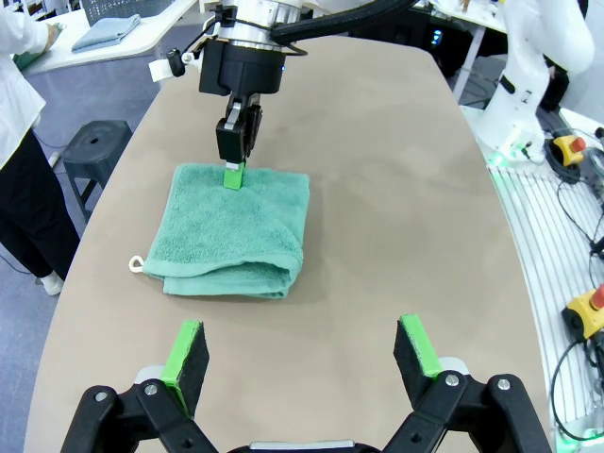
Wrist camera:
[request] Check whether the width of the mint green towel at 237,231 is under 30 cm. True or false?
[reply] true
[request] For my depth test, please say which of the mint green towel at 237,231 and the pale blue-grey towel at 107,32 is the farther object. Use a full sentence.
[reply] Of the mint green towel at 237,231 and the pale blue-grey towel at 107,32, the more distant from the viewpoint is the pale blue-grey towel.
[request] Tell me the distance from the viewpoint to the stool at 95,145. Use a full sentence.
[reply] The camera's distance to the stool at 95,145 comes out to 117 cm.
